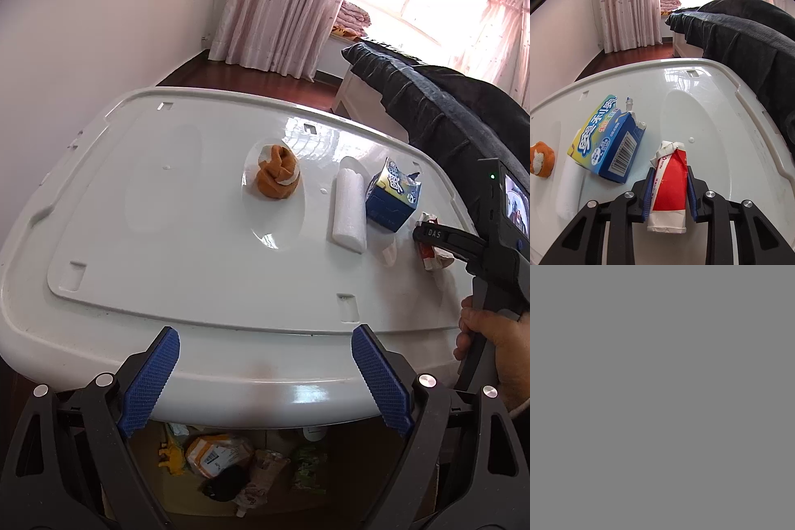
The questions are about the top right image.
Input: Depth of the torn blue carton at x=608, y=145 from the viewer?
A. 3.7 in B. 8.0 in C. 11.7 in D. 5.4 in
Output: A
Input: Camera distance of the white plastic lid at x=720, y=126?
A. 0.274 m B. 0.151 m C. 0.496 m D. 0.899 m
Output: B
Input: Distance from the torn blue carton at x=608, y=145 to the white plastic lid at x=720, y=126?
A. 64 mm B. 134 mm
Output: B
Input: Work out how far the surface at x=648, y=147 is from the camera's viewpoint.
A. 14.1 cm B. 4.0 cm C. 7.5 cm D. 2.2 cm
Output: A
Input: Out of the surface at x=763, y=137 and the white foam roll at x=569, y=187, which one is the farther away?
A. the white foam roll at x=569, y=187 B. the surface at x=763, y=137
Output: B
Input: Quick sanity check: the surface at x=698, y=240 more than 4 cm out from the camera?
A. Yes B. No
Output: A
